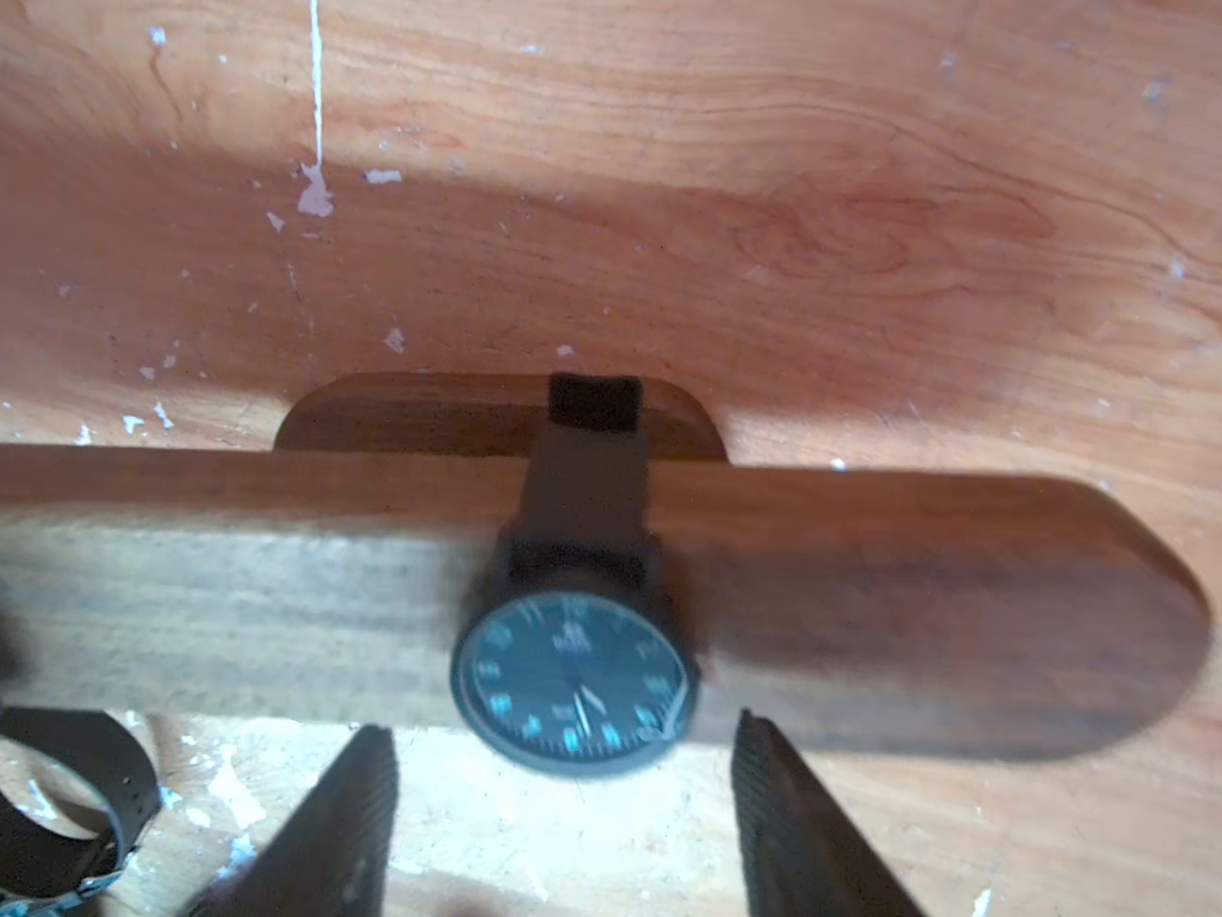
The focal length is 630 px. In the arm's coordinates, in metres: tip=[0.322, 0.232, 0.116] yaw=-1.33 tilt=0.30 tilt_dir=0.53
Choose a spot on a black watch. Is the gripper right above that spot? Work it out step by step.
Black watch: at (573, 682)
Spot straight below the gripper: (578, 715)
Offset right in the image ≈ -0.001 m
Offset up in the image ≈ 0.007 m
Image right, in the arm's axes = (cos(yaw), sin(yaw)) = (cos(-1.33), sin(-1.33)) = (0.238, -0.971)
Image up, in the arm's axes = (-sin(yaw), cos(yaw)) = (0.971, 0.238)
Move = offset right × image right + offset up × image up = -0.001 × (0.238, -0.971) + 0.007 × (0.971, 0.238) = (0.007, 0.003) m
Goal = tip + move = (0.322, 0.232) + (0.007, 0.003) = (0.329, 0.235) m
Length of the move = √(0.007² + 0.003²) = 0.008 m
Lined up (within 0.02 m)? 0.008 < 0.02, so yes
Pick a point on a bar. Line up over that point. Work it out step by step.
Bar: at (173, 591)
Spot straight below the gripper: (578, 715)
Offset right in the image ≈ -0.073 m
Offset up in the image ≈ 0.015 m
Image right, in the arm's axes = (cos(yaw), sin(yaw)) = (cos(-1.33), sin(-1.33)) = (0.238, -0.971)
Image up, in the arm's axes = (-sin(yaw), cos(yaw)) = (0.971, 0.238)
Move = offset right × image right + offset up × image up = -0.073 × (0.238, -0.971) + 0.015 × (0.971, 0.238) = (-0.003, 0.074) m
Goal = tip + move = (0.322, 0.232) + (-0.003, 0.074) = (0.319, 0.306) m
Length of the move = √((-0.003)² + 0.074²) = 0.074 m
Lined up before the move (within 0.02 m)? 0.074 ≥ 0.02, so no
